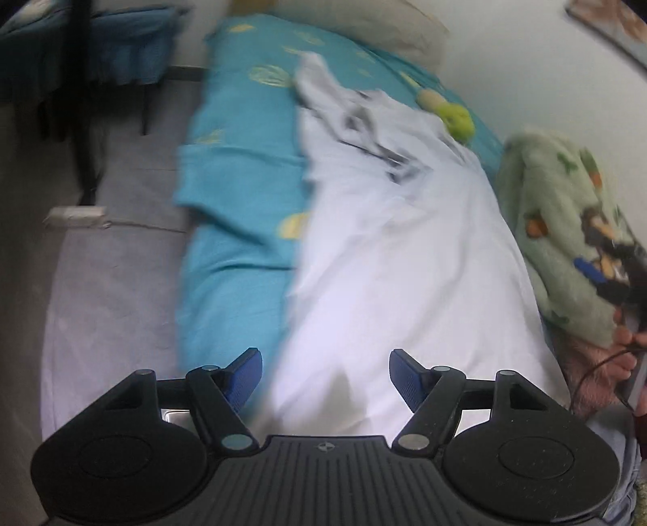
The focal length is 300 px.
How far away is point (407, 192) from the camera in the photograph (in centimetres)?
36.4

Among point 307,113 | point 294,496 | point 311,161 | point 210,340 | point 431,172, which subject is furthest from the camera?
point 431,172

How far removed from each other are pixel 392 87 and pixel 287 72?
0.345m

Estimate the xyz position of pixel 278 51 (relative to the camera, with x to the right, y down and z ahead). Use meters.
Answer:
(-0.106, -0.500, 0.504)

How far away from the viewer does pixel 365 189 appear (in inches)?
12.79

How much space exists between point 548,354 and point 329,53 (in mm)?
823

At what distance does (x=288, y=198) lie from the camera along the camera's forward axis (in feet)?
0.969

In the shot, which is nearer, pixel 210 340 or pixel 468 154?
pixel 210 340

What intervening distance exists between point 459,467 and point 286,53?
719 mm

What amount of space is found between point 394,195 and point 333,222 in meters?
0.110

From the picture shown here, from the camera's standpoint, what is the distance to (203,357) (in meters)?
0.221

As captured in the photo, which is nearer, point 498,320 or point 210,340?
point 210,340

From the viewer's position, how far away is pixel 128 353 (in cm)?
48.3

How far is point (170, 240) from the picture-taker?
24.82 inches

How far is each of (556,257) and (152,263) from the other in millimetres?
810

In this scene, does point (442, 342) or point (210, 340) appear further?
point (442, 342)

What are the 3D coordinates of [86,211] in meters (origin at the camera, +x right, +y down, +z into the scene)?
(-0.549, -0.161, 0.511)

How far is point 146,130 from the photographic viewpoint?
2.391 feet

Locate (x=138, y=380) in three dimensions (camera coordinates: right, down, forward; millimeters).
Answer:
(-61, 32, 80)

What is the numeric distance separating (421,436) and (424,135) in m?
0.531

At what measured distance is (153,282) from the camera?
0.571 meters

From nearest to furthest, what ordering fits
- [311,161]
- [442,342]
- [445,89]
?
[442,342] → [311,161] → [445,89]

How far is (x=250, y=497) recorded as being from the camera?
0.043 m
